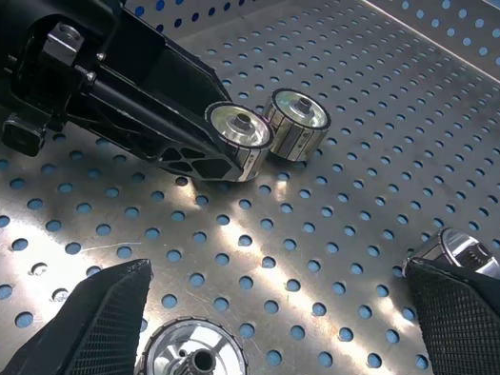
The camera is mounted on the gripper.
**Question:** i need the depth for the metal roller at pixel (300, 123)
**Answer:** 7.8 in

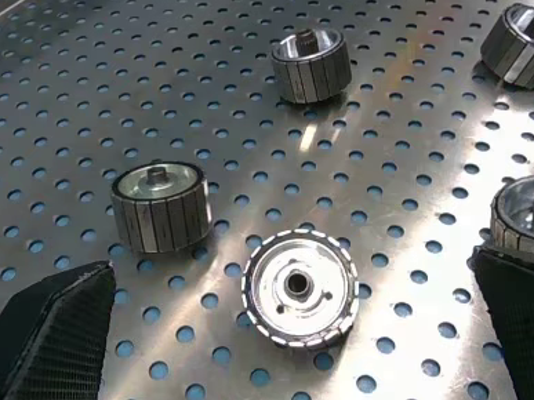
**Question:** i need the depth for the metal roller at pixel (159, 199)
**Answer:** 8.5 in

